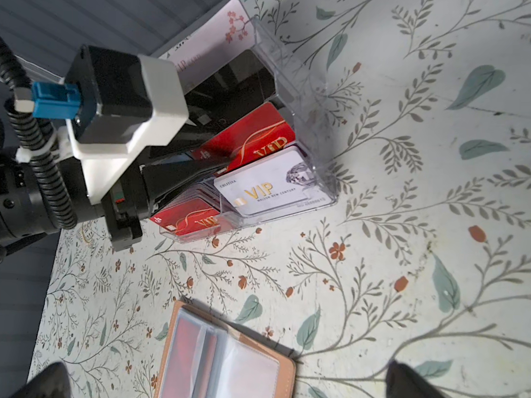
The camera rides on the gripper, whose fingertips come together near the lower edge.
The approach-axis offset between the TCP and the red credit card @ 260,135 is 18 centimetres.
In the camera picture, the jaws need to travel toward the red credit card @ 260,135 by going up.
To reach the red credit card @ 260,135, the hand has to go right.
